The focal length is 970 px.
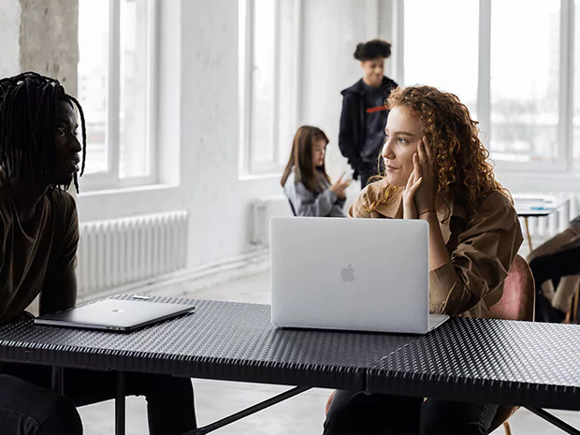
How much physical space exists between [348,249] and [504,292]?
726mm

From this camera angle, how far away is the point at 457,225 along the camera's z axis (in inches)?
97.1

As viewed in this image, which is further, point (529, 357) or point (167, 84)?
point (167, 84)

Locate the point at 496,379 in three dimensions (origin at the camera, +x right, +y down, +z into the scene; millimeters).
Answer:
(338, 265, 1580)

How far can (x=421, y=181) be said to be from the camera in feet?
8.06

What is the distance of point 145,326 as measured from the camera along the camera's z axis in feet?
6.61

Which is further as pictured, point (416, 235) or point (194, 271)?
point (194, 271)

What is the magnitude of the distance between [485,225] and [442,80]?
692 centimetres

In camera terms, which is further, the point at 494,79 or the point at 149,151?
the point at 494,79

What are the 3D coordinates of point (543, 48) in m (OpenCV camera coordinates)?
(2.31, -1.55, 8.82)

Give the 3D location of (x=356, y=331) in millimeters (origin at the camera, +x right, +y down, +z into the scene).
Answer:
(136, 232, 1963)

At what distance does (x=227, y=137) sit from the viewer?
22.9ft

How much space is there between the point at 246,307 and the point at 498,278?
608mm

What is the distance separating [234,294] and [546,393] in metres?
5.05

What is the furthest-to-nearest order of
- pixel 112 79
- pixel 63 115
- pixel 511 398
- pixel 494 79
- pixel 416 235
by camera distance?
pixel 494 79, pixel 112 79, pixel 63 115, pixel 416 235, pixel 511 398

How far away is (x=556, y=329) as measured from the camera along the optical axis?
2.05 metres

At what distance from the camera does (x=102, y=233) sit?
536 cm

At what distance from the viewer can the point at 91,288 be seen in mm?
5344

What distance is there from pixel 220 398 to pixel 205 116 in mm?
3083

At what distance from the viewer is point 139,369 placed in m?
1.76

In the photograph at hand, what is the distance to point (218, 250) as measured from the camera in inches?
272

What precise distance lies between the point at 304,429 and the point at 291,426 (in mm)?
68

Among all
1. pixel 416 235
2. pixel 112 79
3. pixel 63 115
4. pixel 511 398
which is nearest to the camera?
pixel 511 398
